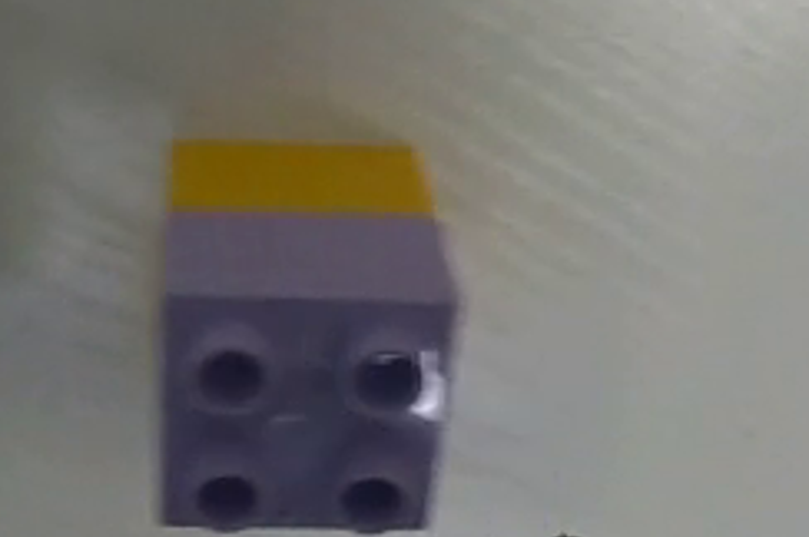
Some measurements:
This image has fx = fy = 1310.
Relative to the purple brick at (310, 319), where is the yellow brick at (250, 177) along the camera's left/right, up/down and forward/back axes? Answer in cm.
left 0.6 centimeters; up 1.8 centimeters; forward 2.1 centimeters
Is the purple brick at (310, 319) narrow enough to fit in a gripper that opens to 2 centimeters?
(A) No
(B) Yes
(A)
